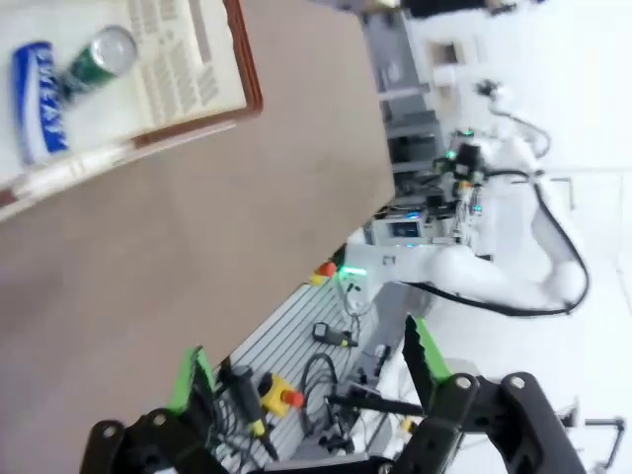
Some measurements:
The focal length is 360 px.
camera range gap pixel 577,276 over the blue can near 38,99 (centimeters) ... 47.6
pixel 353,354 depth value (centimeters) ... 119.5
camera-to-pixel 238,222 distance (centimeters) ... 57.8
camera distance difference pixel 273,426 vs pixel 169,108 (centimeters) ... 38.6
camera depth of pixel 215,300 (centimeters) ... 53.8
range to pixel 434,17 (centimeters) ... 349.4
